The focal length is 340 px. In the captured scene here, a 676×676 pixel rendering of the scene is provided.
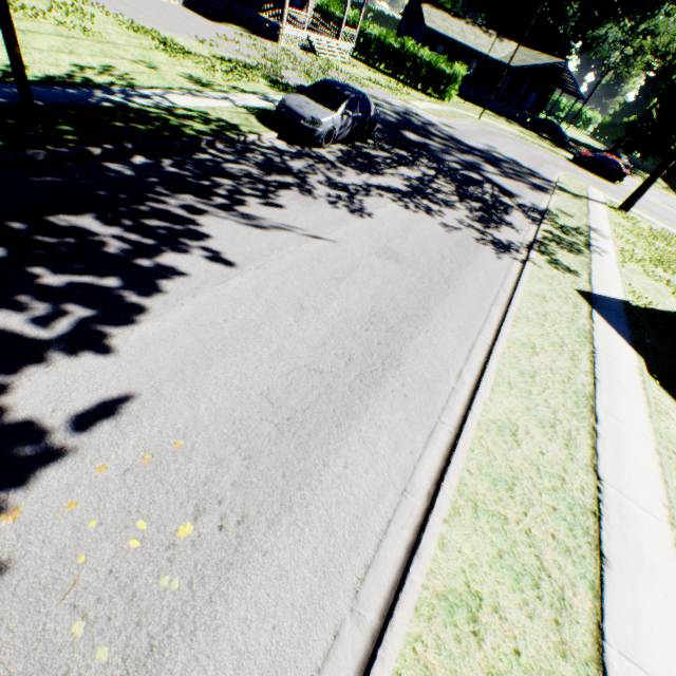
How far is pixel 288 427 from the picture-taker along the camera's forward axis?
166 inches

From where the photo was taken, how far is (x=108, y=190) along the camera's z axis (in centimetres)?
632

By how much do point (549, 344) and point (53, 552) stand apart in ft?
28.1

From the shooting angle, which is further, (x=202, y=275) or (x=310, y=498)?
(x=202, y=275)

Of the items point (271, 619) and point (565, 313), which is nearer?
point (271, 619)

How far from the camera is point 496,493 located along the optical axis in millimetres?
4410

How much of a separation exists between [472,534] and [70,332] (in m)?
5.39

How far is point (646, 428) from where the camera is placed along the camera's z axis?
21.3 ft

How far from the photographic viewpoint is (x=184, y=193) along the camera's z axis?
23.2ft

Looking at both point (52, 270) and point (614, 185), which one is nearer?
point (52, 270)

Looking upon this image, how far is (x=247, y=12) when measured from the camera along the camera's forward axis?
24.3m

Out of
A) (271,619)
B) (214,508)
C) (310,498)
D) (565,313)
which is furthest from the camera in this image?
(565,313)

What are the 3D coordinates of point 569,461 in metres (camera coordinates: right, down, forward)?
(3.59, 1.91, 5.23)

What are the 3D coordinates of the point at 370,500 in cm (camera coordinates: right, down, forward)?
(38, 189, 394)

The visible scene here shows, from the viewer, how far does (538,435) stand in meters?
5.39

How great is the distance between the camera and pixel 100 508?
307 centimetres

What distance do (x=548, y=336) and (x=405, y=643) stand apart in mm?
6861

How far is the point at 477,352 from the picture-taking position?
21.7 feet

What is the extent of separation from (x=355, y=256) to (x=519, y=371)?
4.08 metres

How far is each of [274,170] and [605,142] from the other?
9992cm

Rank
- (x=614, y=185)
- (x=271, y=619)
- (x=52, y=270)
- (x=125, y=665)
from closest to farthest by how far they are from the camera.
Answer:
(x=125, y=665)
(x=271, y=619)
(x=52, y=270)
(x=614, y=185)

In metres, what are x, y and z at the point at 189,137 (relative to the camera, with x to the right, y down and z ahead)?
(-3.84, -5.18, 8.74)

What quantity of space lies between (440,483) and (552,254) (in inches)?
425
